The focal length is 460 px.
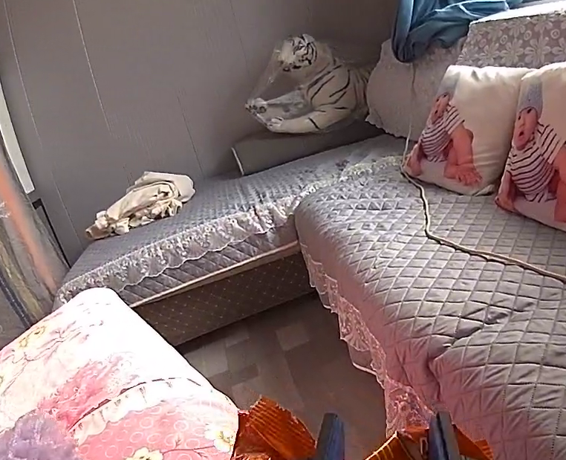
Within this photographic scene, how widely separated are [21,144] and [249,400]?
1.96 meters

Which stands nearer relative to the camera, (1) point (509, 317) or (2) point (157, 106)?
(1) point (509, 317)

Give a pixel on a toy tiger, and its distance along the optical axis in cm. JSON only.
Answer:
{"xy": [314, 87], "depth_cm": 221.3}

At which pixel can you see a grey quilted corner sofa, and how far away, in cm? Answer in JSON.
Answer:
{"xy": [500, 347], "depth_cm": 53.1}

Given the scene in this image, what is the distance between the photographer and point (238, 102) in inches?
94.70

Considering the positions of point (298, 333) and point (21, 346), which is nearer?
point (21, 346)

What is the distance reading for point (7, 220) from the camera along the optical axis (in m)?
1.85

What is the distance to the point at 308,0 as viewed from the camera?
231.7 centimetres

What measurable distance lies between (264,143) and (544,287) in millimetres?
1752

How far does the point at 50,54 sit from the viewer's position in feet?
7.09

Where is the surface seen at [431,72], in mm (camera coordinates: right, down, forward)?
(550, -640, 1668)

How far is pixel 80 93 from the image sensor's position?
2.25m

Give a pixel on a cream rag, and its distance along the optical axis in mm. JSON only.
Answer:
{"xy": [143, 202], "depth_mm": 1981}

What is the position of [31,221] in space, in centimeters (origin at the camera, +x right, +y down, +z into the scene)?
(-124.1, -9.5, 199.9)

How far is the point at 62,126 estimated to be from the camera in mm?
2274

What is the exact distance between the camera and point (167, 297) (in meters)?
1.60

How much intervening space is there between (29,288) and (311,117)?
1.58 meters

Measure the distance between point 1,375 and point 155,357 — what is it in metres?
0.38

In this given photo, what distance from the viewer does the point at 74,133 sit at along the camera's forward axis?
2300mm

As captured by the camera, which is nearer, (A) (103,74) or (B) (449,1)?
(B) (449,1)
